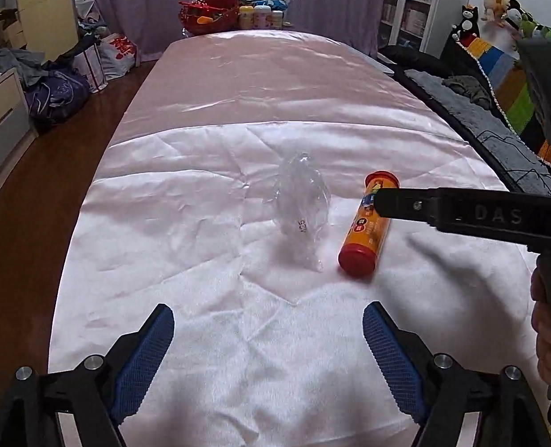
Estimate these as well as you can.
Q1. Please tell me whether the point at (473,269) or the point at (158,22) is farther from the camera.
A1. point at (158,22)

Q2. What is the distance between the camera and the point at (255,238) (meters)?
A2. 0.203

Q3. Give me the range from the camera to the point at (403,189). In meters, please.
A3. 0.148

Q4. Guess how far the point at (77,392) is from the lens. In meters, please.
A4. 0.051

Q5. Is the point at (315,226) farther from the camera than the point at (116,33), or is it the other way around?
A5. point at (116,33)

